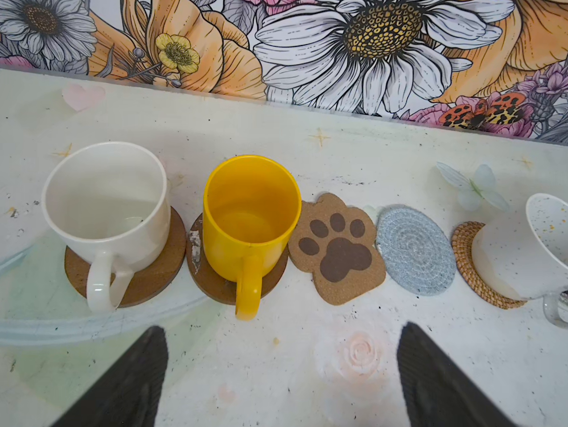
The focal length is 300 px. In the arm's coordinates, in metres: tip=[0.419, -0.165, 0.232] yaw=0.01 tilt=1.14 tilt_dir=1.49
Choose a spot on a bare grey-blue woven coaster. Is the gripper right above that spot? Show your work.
Bare grey-blue woven coaster: at (413, 250)
Going straight down, the gripper lands at: (230, 399)
Error right in the image ≈ 0.211 m
Error up in the image ≈ 0.141 m
Image right, in the arm's axes = (cos(yaw), sin(yaw)) = (cos(0.01), sin(0.01)) = (1.000, 0.010)
Image up, in the arm's axes = (-sin(yaw), cos(yaw)) = (-0.010, 1.000)
Move = error right × image right + error up × image up = 0.211 × (1.000, 0.010) + 0.141 × (-0.010, 1.000) = (0.210, 0.143) m
Goal = tip + move = (0.419, -0.165) + (0.210, 0.143) = (0.629, -0.022) m
Length of the move = √(0.210² + 0.143²) = 0.254 m
Lined up (within 0.02 m)? 0.254 ≥ 0.02, so no
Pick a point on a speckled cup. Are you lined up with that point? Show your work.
Speckled cup: at (538, 248)
Going straight down, the gripper lands at: (230, 399)
Error right in the image ≈ 0.283 m
Error up in the image ≈ 0.108 m
Image right, in the arm's axes = (cos(yaw), sin(yaw)) = (cos(0.01), sin(0.01)) = (1.000, 0.010)
Image up, in the arm's axes = (-sin(yaw), cos(yaw)) = (-0.010, 1.000)
Move = error right × image right + error up × image up = 0.283 × (1.000, 0.010) + 0.108 × (-0.010, 1.000) = (0.282, 0.111) m
Goal = tip + move = (0.419, -0.165) + (0.282, 0.111) = (0.701, -0.054) m
Length of the move = √(0.282² + 0.111²) = 0.303 m
Lined up (within 0.02 m)? 0.303 ≥ 0.02, so no
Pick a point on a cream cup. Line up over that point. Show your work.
Cream cup: at (106, 197)
Going straight down, the gripper lands at: (230, 399)
Error right in the image ≈ -0.131 m
Error up in the image ≈ 0.136 m
Image right, in the arm's axes = (cos(yaw), sin(yaw)) = (cos(0.01), sin(0.01)) = (1.000, 0.010)
Image up, in the arm's axes = (-sin(yaw), cos(yaw)) = (-0.010, 1.000)
Move = error right × image right + error up × image up = -0.131 × (1.000, 0.010) + 0.136 × (-0.010, 1.000) = (-0.132, 0.135) m
Goal = tip + move = (0.419, -0.165) + (-0.132, 0.135) = (0.287, -0.030) m
Length of the move = √((-0.132)² + 0.135²) = 0.189 m
Lined up before moving (within 0.02 m)? 0.189 ≥ 0.02, so no
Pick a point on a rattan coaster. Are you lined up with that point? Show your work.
Rattan coaster: at (465, 257)
Going straight down, the gripper lands at: (230, 399)
Error right in the image ≈ 0.283 m
Error up in the image ≈ 0.138 m
Image right, in the arm's axes = (cos(yaw), sin(yaw)) = (cos(0.01), sin(0.01)) = (1.000, 0.010)
Image up, in the arm's axes = (-sin(yaw), cos(yaw)) = (-0.010, 1.000)
Move = error right × image right + error up × image up = 0.283 × (1.000, 0.010) + 0.138 × (-0.010, 1.000) = (0.282, 0.141) m
Goal = tip + move = (0.419, -0.165) + (0.282, 0.141) = (0.701, -0.024) m
Length of the move = √(0.282² + 0.141²) = 0.315 m
Lined up (within 0.02 m)? 0.315 ≥ 0.02, so no
